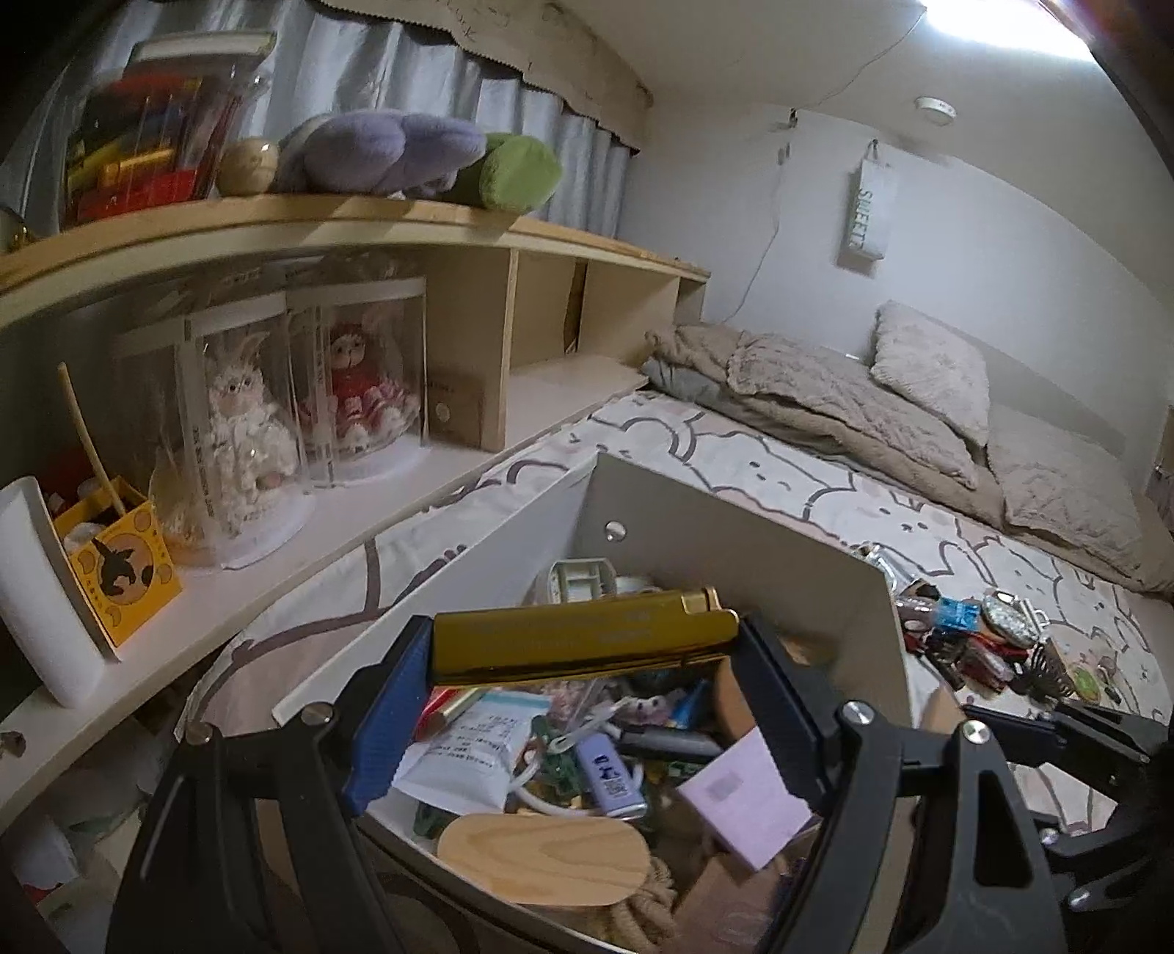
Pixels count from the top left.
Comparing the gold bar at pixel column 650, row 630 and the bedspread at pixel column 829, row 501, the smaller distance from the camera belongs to the gold bar.
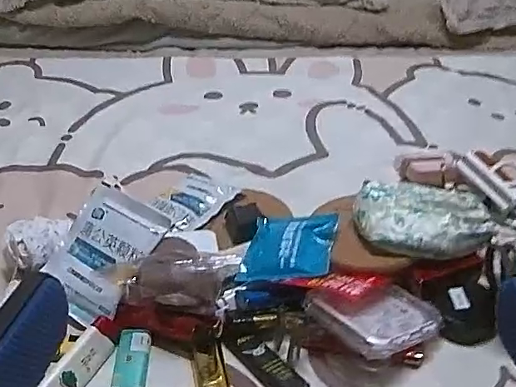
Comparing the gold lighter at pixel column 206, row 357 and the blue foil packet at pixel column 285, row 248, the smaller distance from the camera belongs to the gold lighter.
